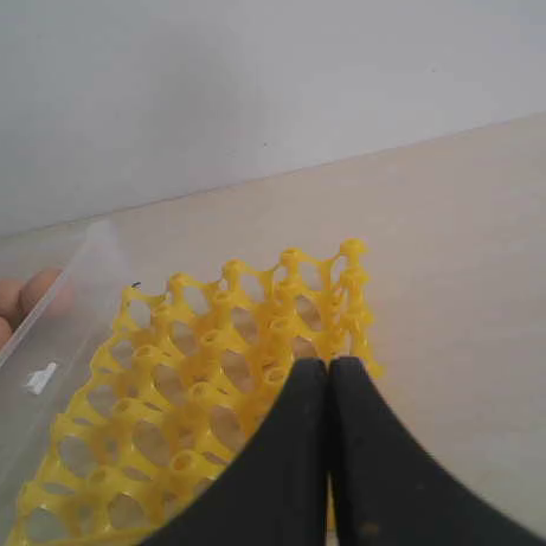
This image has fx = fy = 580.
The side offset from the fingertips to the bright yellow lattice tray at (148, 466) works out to 4.0 inches to the left.
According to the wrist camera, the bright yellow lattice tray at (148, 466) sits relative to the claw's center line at 7.0 inches down.
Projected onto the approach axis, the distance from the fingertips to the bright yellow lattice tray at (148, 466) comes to 7.2 inches.
